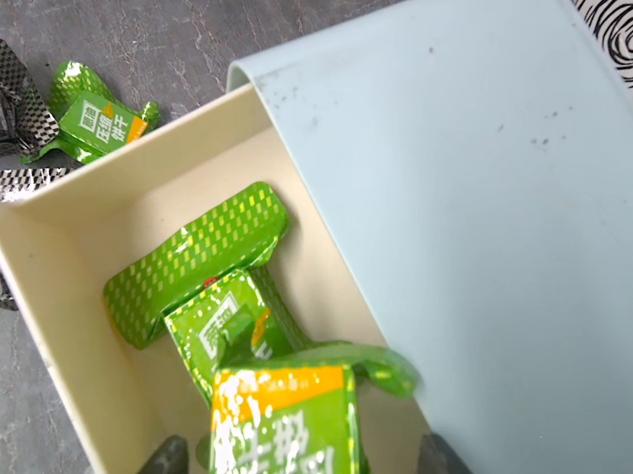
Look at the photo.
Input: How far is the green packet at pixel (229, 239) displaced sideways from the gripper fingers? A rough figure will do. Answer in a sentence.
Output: To be in line with the green packet at pixel (229, 239), the fingertips should slide 3 cm left.
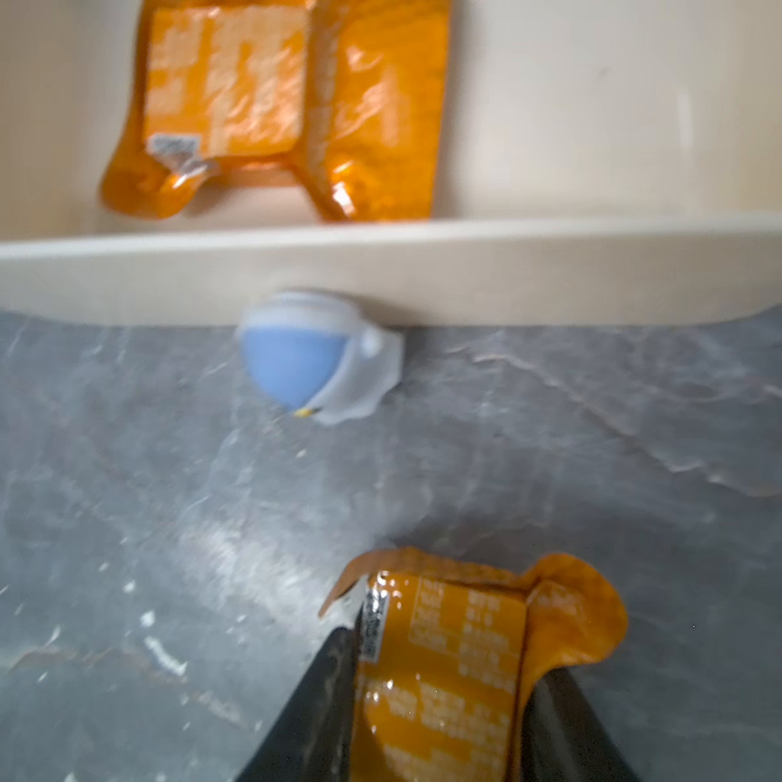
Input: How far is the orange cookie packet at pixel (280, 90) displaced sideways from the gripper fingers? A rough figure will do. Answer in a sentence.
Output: To be in line with the orange cookie packet at pixel (280, 90), the fingertips should slide 4 cm left.
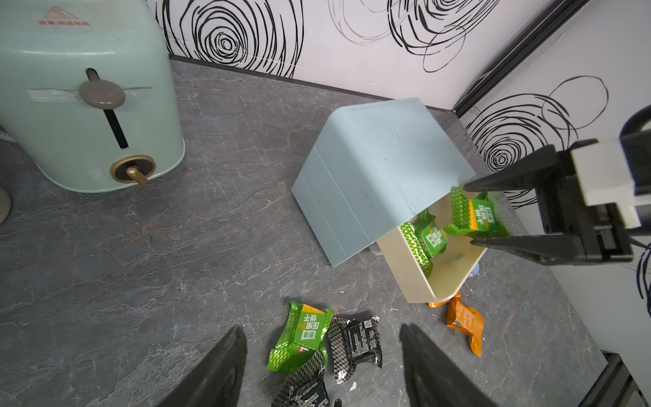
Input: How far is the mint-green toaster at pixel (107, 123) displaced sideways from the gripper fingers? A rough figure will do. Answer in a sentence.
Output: To be in line with the mint-green toaster at pixel (107, 123), the fingertips should slide 18 cm left.
